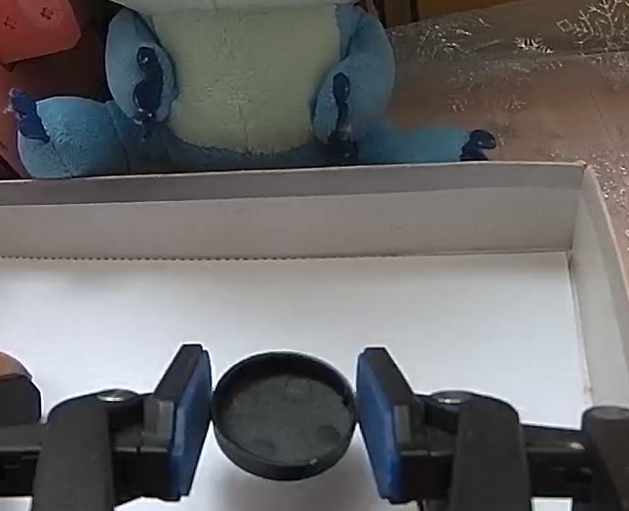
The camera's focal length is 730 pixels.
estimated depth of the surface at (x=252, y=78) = 8.5 in.
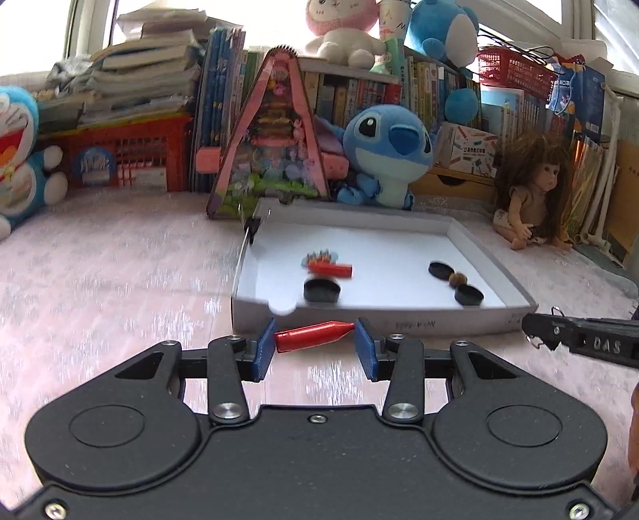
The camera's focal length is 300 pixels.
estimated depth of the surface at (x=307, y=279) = 10.9 in.
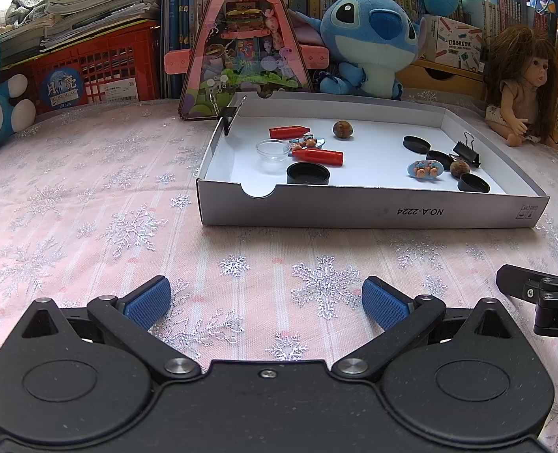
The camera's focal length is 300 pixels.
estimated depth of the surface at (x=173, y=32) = 14.5 in.
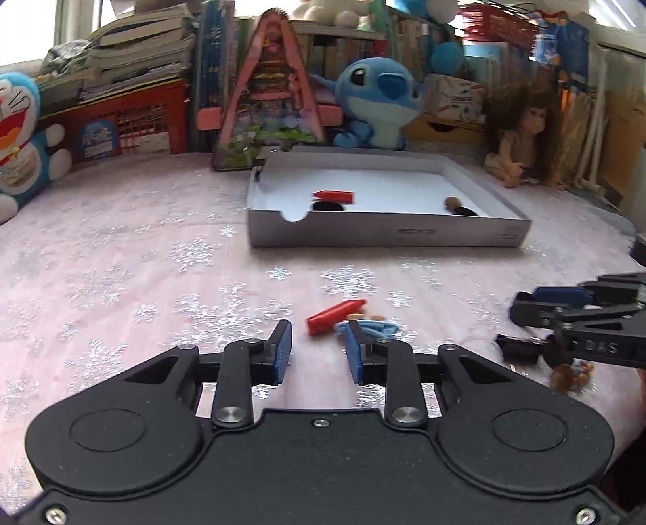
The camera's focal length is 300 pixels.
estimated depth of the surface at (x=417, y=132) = 21.8 in.
